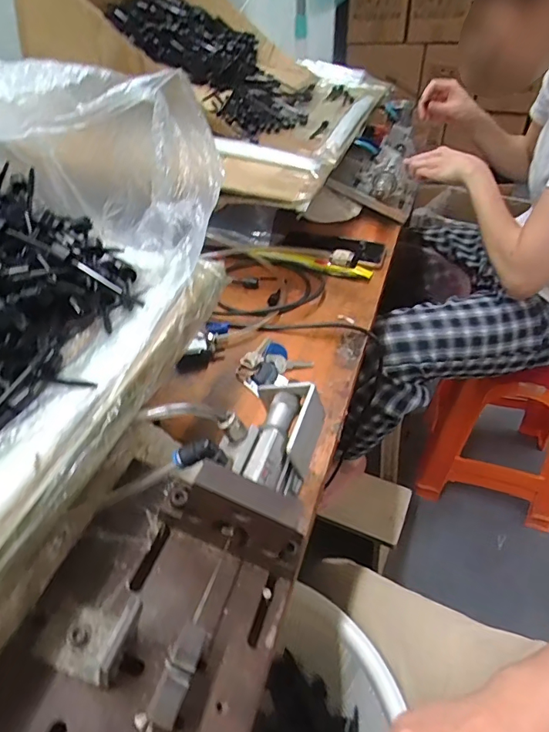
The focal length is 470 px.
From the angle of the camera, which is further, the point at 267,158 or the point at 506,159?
the point at 506,159

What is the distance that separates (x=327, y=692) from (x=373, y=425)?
40.2 cm

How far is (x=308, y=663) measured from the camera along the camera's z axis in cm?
55.4

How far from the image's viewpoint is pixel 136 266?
42.5 cm

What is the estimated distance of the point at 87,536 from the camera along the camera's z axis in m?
0.323

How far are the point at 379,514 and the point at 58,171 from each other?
854 millimetres

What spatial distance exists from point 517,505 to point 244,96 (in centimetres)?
110.7

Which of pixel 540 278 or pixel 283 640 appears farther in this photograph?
pixel 540 278

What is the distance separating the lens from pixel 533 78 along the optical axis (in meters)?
0.956

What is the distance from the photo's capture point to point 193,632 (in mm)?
272

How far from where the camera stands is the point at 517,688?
29.5 centimetres

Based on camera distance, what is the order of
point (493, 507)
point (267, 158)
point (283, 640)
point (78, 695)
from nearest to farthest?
point (78, 695) → point (283, 640) → point (267, 158) → point (493, 507)

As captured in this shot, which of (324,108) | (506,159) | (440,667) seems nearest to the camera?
(440,667)

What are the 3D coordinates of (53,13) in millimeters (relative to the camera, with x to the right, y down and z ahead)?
(-324, -518, 693)

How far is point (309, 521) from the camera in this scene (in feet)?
1.303

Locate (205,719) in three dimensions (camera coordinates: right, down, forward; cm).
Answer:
(-4.0, 20.5, 27.4)

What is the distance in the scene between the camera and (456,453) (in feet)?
3.773

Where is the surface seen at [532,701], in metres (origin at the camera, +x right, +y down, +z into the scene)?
(0.155, 0.202, 0.285)

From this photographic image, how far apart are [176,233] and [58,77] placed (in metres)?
0.139

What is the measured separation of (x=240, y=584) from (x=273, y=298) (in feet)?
1.294

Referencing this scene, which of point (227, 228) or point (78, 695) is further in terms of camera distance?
point (227, 228)

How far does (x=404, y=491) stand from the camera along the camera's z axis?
1.035 m

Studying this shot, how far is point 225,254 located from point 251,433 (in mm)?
435
